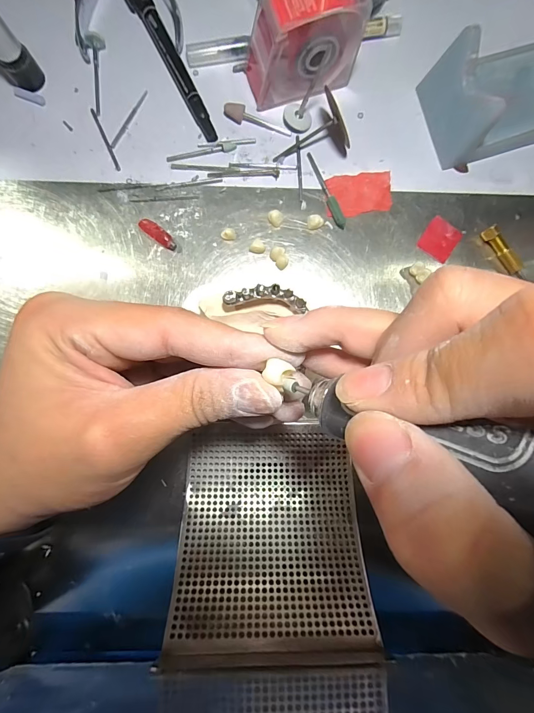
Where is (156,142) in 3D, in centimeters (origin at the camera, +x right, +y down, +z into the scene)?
(-7.2, -14.0, 21.9)

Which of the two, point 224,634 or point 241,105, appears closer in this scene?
point 224,634

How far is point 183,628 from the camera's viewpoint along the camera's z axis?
15.4cm

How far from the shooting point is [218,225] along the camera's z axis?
8.53 inches

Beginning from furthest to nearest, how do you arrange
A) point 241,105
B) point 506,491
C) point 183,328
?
point 241,105 → point 183,328 → point 506,491

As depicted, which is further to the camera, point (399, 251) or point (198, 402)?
point (399, 251)

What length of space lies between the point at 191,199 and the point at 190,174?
0.054ft

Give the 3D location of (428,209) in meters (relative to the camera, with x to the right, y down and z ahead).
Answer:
(0.106, -0.097, 0.220)

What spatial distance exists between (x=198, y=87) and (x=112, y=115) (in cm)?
5.9

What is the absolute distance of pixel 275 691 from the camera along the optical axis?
0.155 meters

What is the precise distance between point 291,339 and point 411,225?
159 mm

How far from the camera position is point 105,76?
0.219 metres

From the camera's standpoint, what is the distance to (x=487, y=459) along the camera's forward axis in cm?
7.0

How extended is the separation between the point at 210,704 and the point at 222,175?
0.926 ft

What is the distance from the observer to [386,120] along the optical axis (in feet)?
0.735

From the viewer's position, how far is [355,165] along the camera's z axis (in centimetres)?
22.2

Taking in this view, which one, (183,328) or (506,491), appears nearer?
(506,491)

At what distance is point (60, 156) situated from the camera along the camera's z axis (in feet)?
0.714

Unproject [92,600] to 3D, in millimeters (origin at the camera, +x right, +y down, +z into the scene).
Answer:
(-118, 165, 227)

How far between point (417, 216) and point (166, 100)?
18.2 cm

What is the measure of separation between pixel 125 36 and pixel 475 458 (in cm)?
30.7

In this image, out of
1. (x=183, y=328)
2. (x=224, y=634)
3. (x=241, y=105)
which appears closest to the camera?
(x=183, y=328)

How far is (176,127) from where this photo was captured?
0.219 m
